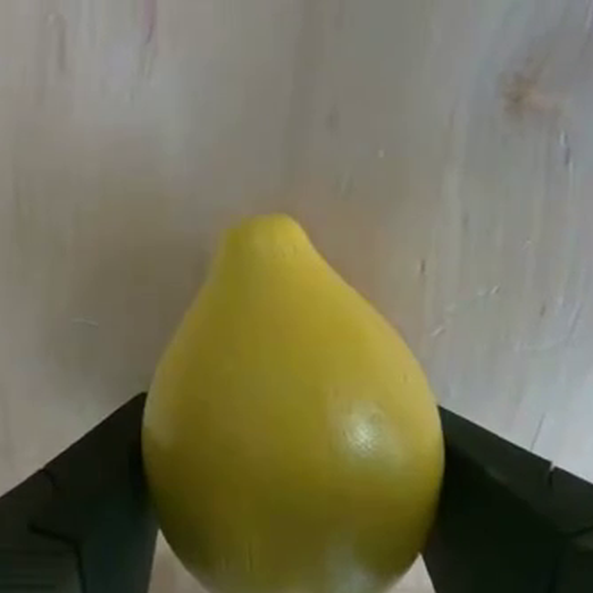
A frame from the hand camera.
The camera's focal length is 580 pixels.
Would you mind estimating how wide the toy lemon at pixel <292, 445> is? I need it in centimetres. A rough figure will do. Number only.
5
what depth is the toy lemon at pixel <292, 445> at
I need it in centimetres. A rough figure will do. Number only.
7
